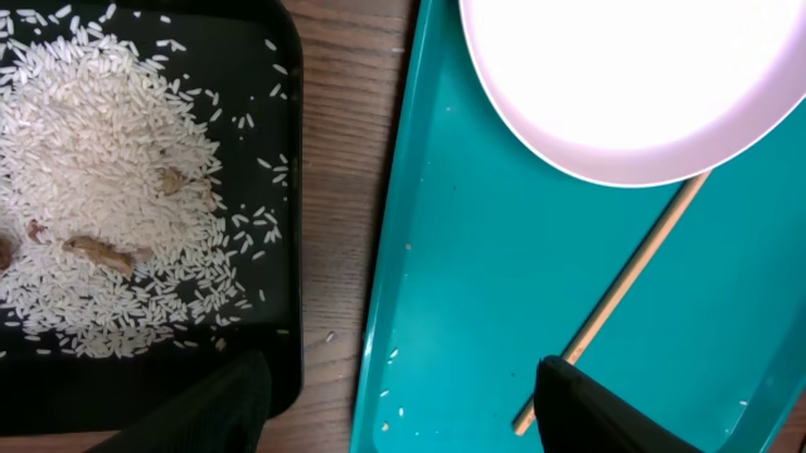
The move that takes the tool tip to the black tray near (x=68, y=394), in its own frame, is 6.4 inches left, 3.4 inches down and 2.7 inches forward.
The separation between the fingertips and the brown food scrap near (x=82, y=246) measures 6.9 inches.
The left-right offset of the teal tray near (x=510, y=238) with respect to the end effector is 2.3 inches right.
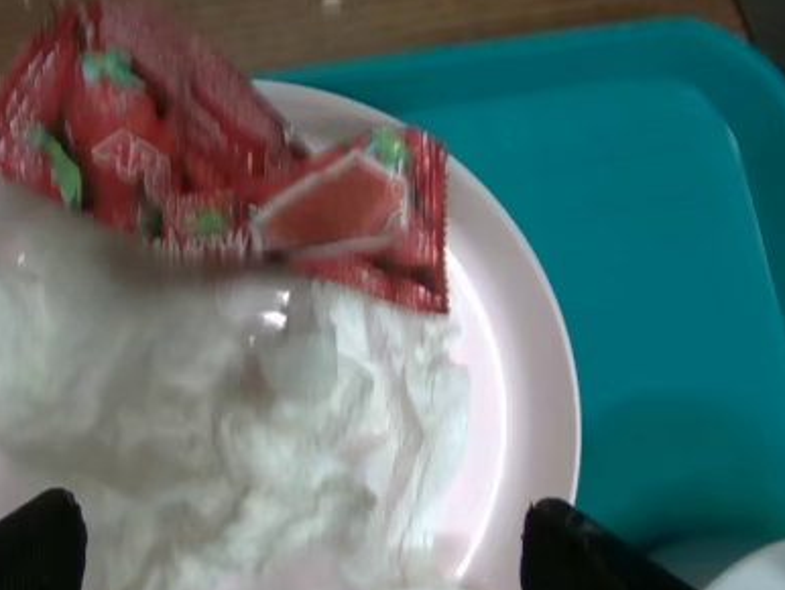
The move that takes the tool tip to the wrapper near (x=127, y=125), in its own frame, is 1.3 inches left, 1.8 inches up and 2.2 inches forward.
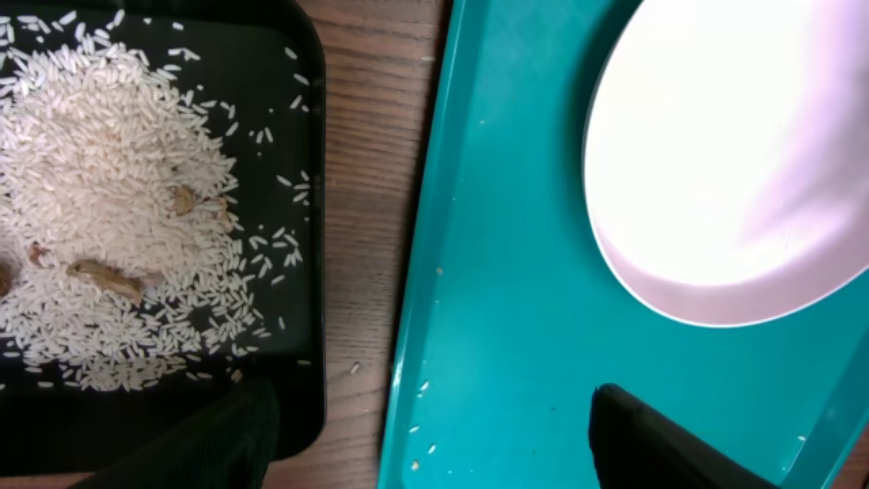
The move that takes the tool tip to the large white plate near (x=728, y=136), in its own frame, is 5.5 inches right, 1.1 inches up and 5.4 inches forward.
